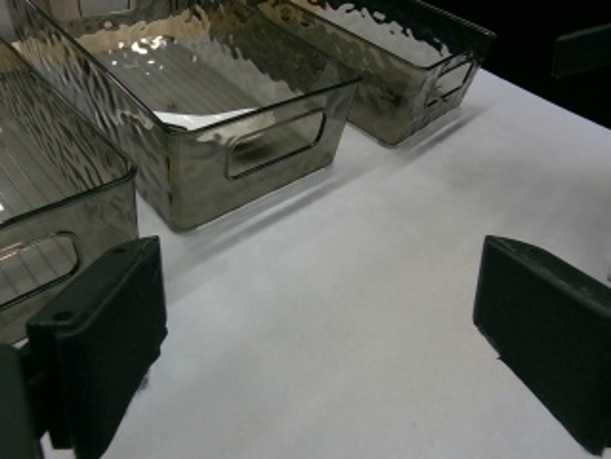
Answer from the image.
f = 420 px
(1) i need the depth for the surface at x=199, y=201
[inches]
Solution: 9.9
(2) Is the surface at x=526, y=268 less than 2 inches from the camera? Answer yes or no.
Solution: no
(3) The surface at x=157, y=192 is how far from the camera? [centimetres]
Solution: 24.9
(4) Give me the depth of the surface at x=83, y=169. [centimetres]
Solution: 23.4
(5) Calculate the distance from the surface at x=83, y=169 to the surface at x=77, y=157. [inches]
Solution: 0.3
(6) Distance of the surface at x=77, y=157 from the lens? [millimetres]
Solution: 232
